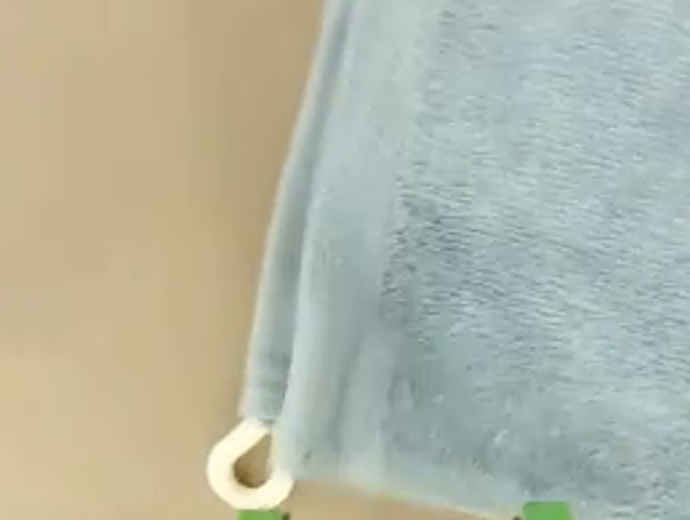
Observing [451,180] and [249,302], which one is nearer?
[451,180]

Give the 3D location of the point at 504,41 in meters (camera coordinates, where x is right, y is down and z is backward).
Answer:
(0.033, -0.046, -0.198)

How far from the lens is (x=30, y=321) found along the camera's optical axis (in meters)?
0.25

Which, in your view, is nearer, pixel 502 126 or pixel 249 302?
pixel 502 126

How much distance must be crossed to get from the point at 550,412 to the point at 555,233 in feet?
0.14

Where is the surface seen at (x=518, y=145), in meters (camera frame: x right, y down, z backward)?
(0.037, -0.025, -0.203)

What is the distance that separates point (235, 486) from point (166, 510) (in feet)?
0.08

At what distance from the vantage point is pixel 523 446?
0.22 meters

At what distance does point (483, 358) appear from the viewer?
8.53 inches

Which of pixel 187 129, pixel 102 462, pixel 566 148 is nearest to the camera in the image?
pixel 566 148

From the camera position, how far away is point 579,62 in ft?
0.64

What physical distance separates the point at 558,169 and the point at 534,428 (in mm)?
60

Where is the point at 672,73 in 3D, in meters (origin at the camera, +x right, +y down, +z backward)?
(0.068, -0.039, -0.191)

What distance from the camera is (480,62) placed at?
0.20 metres

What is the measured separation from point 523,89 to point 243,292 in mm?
81

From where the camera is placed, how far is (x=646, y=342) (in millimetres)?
206

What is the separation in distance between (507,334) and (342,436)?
0.158 ft

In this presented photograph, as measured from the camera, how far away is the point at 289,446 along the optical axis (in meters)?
0.23

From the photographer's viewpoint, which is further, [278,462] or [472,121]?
[278,462]

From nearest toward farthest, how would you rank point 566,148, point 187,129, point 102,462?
point 566,148 < point 187,129 < point 102,462

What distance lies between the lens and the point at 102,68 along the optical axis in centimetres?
22.4

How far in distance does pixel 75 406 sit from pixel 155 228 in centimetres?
5.7

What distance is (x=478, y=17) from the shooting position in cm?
19.8
